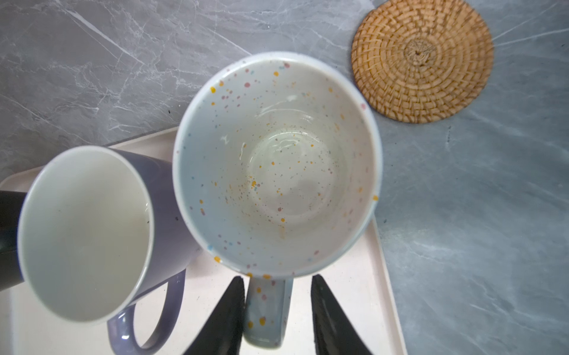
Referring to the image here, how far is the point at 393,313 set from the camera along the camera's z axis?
0.147 meters

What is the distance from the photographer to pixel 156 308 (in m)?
0.187

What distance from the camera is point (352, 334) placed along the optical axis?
6.1cm

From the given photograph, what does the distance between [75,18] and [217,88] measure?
293mm

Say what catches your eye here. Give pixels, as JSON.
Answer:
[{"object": "speckled mug", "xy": [277, 160]}]

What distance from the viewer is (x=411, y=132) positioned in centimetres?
16.6

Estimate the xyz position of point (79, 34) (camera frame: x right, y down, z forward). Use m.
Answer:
(-0.234, -0.152, 0.235)

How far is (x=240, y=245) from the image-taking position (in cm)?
9.3

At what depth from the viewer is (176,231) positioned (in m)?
0.113

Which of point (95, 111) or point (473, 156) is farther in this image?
point (95, 111)

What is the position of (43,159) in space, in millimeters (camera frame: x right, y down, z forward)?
(-268, -13, 228)

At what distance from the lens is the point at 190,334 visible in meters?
0.180

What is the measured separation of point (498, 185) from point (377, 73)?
123 mm

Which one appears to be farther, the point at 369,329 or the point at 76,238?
the point at 369,329

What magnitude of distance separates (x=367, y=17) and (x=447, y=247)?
0.190 metres

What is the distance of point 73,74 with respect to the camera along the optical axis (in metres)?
0.231

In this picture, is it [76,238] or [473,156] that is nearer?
[76,238]

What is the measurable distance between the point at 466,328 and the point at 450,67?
0.188 metres
